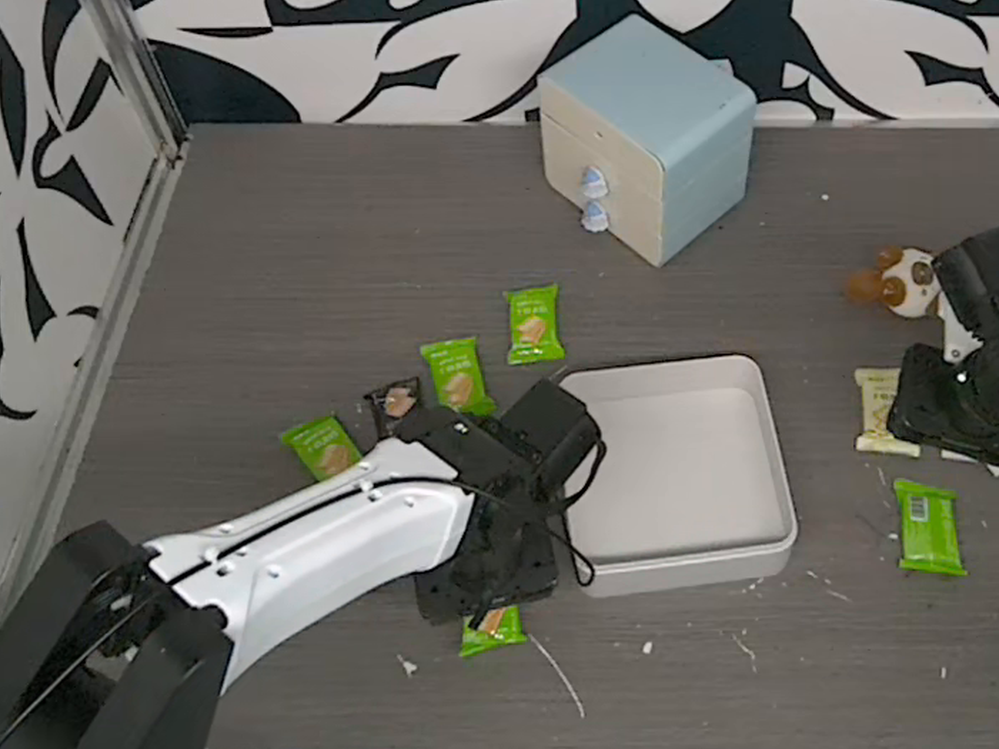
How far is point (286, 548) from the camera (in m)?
0.51
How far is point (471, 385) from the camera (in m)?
1.00
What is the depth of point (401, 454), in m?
0.61
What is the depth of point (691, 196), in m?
1.02
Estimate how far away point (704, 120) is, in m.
1.01
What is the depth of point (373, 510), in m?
0.55
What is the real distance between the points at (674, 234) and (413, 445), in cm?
48.6
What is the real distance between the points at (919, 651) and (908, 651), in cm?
0.9
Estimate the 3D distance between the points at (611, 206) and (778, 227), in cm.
18.2
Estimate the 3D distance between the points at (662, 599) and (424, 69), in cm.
63.2
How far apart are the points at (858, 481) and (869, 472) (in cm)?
1.3
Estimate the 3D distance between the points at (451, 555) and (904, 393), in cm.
35.0
